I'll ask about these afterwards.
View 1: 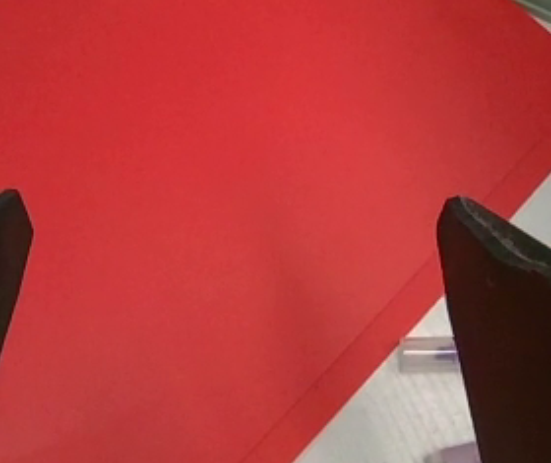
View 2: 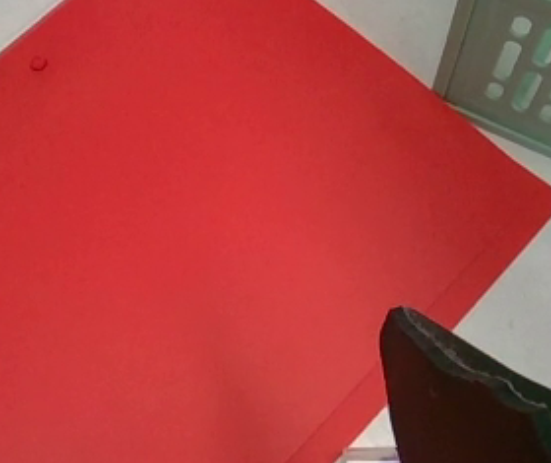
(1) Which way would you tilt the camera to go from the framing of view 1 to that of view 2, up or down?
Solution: up
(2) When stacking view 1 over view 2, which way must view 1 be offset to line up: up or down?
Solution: down
